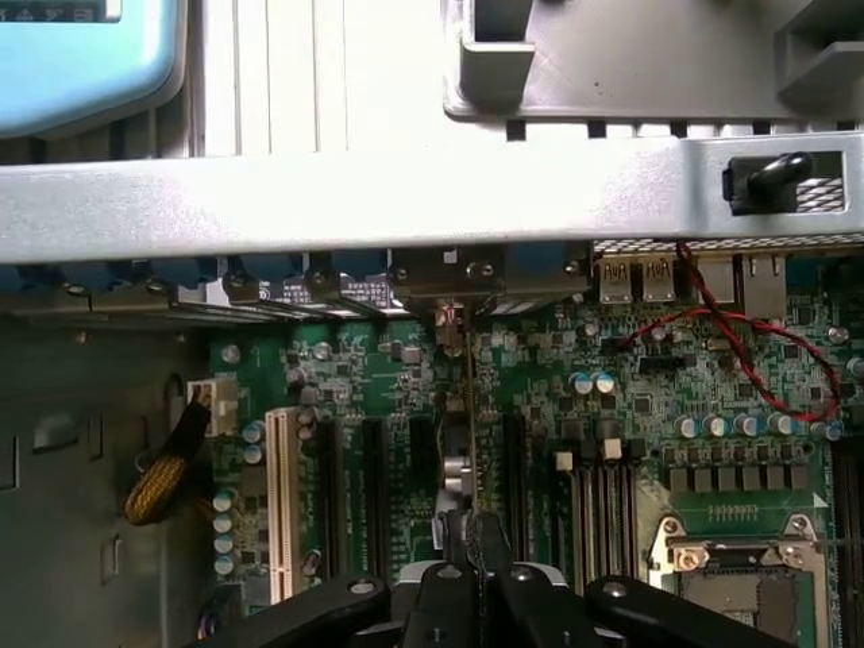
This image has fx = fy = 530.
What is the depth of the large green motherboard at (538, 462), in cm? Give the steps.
Actual span ≈ 27.6 cm
Edges: (214, 442), (832, 481)
Span in the image = √((832 - 214)² + (481 - 442)²) = 619 px
Depth = focal length · actual span / span in the image = 530 · 27.6 / 619 = 23.6 cm
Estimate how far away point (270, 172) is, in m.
0.088
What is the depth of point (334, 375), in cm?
24.0
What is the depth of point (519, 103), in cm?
25.7
